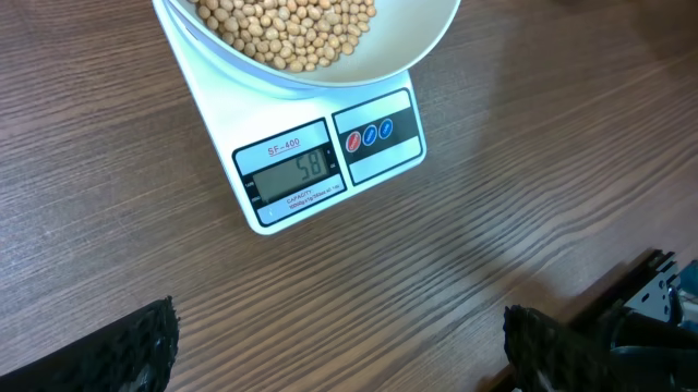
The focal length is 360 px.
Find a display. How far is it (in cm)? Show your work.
Position in the image: (281, 179)
Endpoints: (258, 189), (325, 161)
Apparent size = √((325 - 258)² + (189 - 161)²) = 73 px
Real size ≈ 4.9 cm
Depth = focal length × real size / apparent size = 360 × 4.9 / 73 = 24.2 cm
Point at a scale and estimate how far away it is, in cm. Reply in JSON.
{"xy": [313, 143], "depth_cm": 24.3}
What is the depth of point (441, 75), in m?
0.31
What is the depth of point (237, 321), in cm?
24.9
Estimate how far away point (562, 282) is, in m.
0.39
